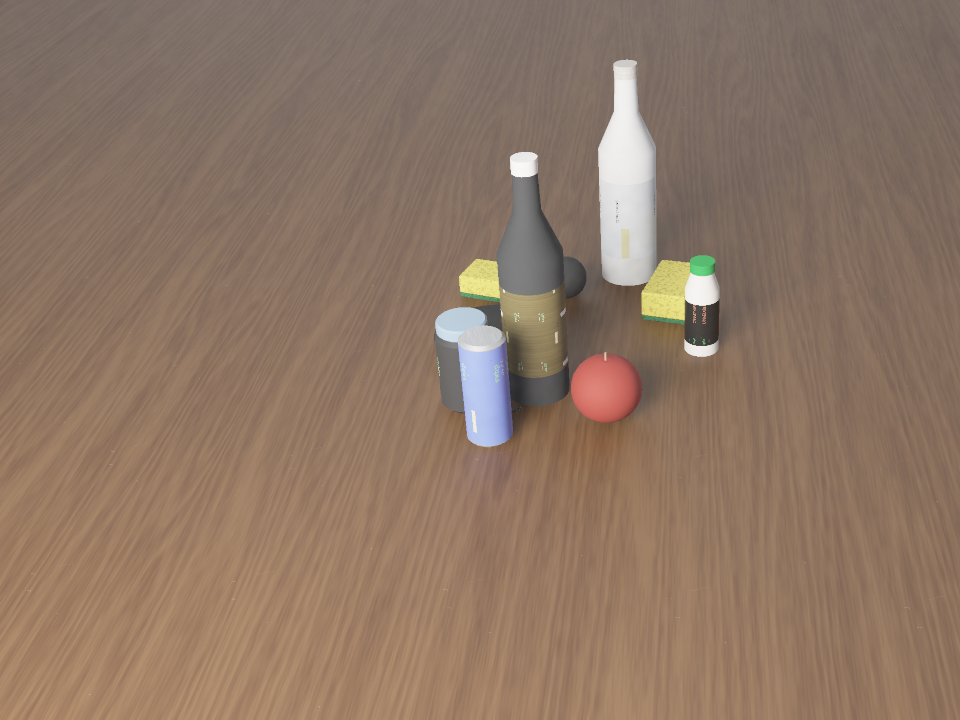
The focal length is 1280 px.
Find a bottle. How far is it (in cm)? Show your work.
Pixel: (627, 187)
Endpoints: (625, 60), (628, 285)
Apparent size = √((628 − 625)² + (285 − 60)²) = 225 px
Actual size ≈ 30.7 cm
Depth = focal length × actual size ÷ apparent size = 1280 × 30.7 ÷ 225 = 174.6 cm
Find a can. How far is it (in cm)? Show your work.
Pixel: (485, 385)
Endpoints: (480, 326), (490, 446)
Apparent size = √((490 − 480)² + (446 − 326)²) = 120 px
Actual size ≈ 14.0 cm
Depth = focal length × actual size ÷ apparent size = 1280 × 14.0 ÷ 120 = 149.3 cm
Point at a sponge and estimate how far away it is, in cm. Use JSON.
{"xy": [666, 293], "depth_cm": 165.1}
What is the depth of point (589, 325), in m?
1.677
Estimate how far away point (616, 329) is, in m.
1.663
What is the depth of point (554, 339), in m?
1.484
